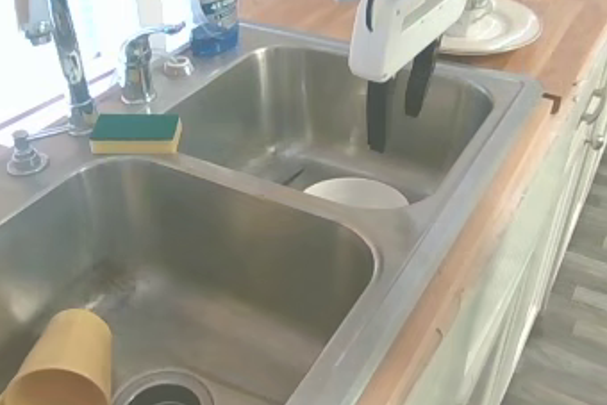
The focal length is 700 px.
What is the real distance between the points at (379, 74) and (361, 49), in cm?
2.7
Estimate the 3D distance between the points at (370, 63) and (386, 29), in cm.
3.4
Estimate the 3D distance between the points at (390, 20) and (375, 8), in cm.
1.6
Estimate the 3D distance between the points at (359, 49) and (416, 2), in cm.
7.1
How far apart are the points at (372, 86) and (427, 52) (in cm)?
10.1
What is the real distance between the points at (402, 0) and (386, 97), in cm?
10.3
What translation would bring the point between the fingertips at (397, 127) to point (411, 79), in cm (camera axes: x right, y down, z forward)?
1.7, -5.2, 0.9
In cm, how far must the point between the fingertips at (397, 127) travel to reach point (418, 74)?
6.2
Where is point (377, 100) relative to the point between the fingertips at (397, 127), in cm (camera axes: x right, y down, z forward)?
-3.2, -2.2, -7.1
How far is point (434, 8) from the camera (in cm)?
67.2
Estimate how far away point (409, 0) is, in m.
0.611
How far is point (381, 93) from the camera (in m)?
0.670
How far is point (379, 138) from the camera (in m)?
0.707
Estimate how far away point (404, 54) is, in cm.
64.3
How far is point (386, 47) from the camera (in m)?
0.603
